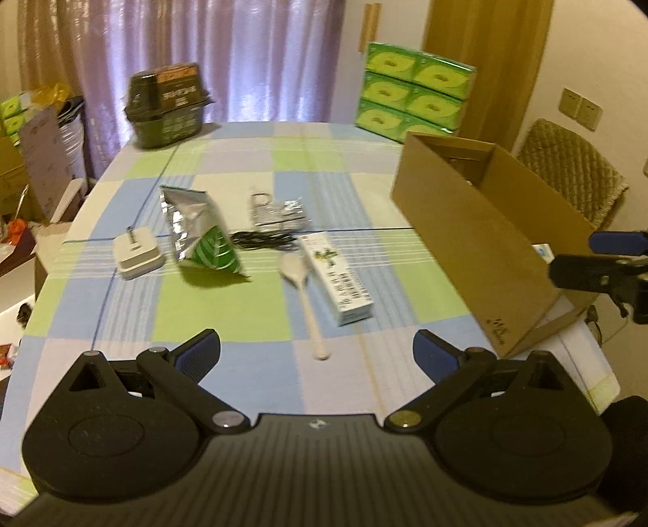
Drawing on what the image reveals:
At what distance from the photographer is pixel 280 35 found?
46.55 inches

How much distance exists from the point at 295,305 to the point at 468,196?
0.239 metres

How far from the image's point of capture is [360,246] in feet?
1.366

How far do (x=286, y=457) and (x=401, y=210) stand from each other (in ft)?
1.571

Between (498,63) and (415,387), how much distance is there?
0.989 meters

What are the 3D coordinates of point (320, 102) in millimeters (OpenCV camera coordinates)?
(9, -856, 1486)

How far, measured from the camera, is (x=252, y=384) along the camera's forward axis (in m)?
0.255

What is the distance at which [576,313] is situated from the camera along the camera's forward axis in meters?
0.301

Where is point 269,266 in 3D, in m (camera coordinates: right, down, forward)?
(-0.060, 0.007, 0.368)

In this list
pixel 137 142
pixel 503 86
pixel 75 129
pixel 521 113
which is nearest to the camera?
pixel 137 142

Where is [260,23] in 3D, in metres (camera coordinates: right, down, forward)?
(-0.281, -1.149, 1.121)

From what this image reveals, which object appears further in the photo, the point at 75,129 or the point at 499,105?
the point at 75,129

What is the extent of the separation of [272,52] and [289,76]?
162 mm

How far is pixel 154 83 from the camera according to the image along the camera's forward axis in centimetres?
46.3

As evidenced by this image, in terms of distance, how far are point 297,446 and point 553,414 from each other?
0.060 metres

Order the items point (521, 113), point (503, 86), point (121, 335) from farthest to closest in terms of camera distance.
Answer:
point (521, 113) > point (503, 86) > point (121, 335)

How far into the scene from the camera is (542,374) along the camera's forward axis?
73mm

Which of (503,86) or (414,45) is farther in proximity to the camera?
(503,86)

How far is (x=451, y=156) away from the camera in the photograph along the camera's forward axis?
0.475 meters

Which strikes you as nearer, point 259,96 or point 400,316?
point 400,316

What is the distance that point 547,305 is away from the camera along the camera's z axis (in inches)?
8.95

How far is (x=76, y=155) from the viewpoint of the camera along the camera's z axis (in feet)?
3.505

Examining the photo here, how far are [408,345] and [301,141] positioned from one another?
0.521 meters
